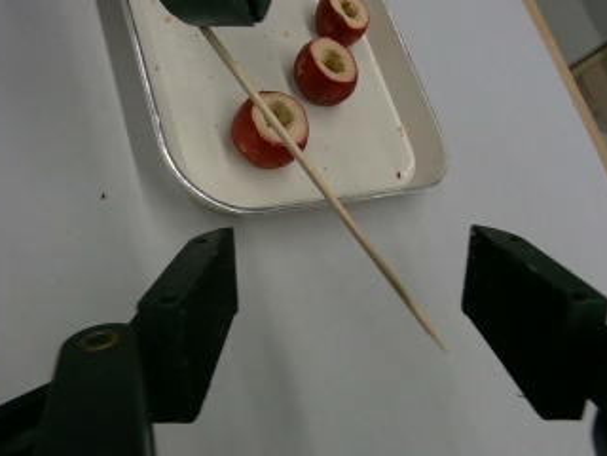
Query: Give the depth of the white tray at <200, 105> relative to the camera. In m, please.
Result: Maybe 0.172m.
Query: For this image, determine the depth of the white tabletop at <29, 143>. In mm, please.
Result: Its depth is about 138mm.
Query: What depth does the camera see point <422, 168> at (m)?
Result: 0.222m from the camera.
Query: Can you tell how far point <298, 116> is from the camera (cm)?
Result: Roughly 16.9cm from the viewpoint.
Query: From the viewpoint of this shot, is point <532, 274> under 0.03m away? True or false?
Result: False.
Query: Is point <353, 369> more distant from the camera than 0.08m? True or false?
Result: True.
